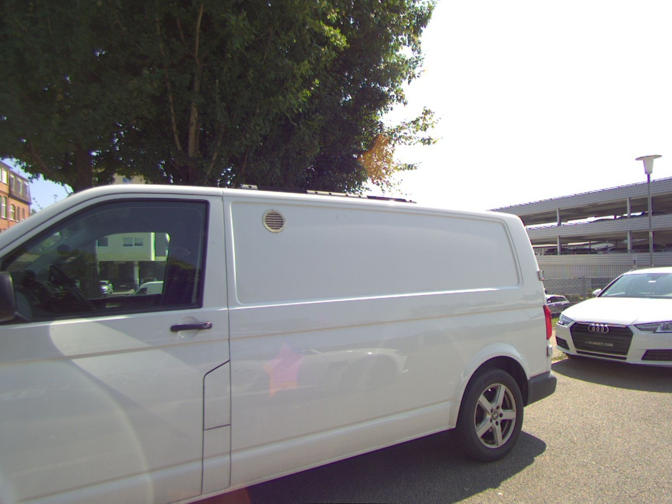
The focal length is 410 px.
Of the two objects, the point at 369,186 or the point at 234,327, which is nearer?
the point at 234,327

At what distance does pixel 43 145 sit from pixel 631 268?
149 ft

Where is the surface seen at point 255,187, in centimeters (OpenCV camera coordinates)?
(-116, -89, 599)

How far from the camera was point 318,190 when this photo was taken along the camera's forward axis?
7.73 meters

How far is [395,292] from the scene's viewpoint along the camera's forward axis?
113 inches

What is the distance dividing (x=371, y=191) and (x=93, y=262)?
22.0 feet

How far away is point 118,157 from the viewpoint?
687 centimetres

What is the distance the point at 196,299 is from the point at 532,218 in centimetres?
6006

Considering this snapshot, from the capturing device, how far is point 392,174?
25.5 feet

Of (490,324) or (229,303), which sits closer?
(229,303)

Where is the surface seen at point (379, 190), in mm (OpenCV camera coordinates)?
(841, -1139, 7930)

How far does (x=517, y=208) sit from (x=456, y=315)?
53367 mm

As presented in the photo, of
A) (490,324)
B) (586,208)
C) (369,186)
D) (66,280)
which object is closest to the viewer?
(66,280)

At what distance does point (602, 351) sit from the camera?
18.5 feet

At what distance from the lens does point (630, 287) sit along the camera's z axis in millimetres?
7531

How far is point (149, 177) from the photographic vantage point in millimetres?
5821

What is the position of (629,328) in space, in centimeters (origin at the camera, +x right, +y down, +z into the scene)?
(397, 99, 544)

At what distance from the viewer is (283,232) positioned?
2.62m

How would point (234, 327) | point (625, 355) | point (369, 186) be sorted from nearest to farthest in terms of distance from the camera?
1. point (234, 327)
2. point (625, 355)
3. point (369, 186)

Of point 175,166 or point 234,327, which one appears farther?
point 175,166

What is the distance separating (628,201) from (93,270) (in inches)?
2013

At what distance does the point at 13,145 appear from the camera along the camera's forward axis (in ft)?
15.9

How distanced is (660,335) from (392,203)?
14.8 feet
